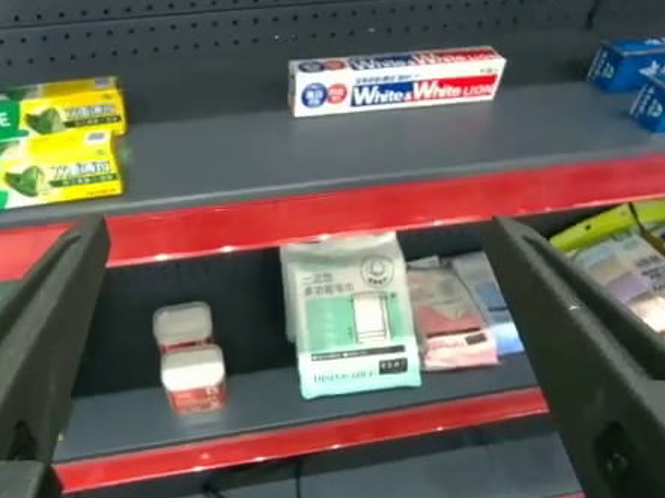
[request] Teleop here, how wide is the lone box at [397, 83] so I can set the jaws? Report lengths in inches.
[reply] 2.1 in
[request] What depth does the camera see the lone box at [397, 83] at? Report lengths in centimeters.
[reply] 47.6 cm
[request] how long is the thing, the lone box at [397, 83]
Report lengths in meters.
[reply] 0.210 m
